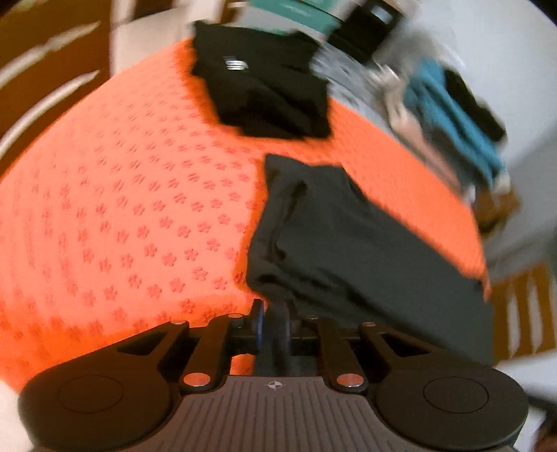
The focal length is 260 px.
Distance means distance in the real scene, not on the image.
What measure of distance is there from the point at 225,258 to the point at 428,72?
25.02 inches

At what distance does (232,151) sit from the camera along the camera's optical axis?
28.0 centimetres

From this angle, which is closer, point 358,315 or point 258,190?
point 358,315

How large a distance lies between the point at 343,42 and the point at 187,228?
924 millimetres

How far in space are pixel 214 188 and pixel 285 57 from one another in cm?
29.2

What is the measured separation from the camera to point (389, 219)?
0.319 meters

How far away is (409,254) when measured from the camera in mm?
301

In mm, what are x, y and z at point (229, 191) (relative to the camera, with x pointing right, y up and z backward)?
(-45, 50, -253)

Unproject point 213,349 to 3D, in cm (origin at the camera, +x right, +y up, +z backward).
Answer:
(-1.9, -3.4, -7.5)

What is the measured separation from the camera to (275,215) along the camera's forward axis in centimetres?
23.8

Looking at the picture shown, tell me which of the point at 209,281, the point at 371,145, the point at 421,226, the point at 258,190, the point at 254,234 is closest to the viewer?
the point at 209,281

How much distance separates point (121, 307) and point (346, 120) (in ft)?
1.510

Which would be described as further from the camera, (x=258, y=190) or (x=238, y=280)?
(x=258, y=190)

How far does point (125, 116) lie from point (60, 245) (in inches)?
6.57

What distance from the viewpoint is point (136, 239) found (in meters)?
0.193

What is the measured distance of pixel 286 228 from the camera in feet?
0.760

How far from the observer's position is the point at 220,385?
0.059 m

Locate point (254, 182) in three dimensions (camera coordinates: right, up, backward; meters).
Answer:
(-0.021, 0.064, -0.272)

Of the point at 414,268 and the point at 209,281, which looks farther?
the point at 414,268

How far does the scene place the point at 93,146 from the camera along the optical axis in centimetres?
20.6

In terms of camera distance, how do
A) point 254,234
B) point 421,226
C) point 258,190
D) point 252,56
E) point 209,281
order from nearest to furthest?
point 209,281
point 254,234
point 258,190
point 252,56
point 421,226

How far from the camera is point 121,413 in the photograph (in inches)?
1.64
